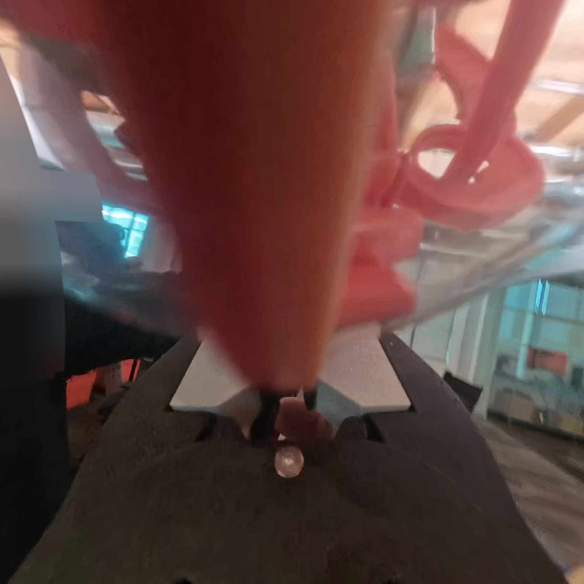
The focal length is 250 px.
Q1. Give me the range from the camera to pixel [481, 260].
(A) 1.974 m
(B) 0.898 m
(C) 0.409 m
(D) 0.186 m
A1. D

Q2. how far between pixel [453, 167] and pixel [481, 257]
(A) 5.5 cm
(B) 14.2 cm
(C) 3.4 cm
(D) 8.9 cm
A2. B

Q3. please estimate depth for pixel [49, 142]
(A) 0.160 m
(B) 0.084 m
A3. B

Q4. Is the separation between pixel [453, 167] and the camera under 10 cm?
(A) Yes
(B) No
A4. A

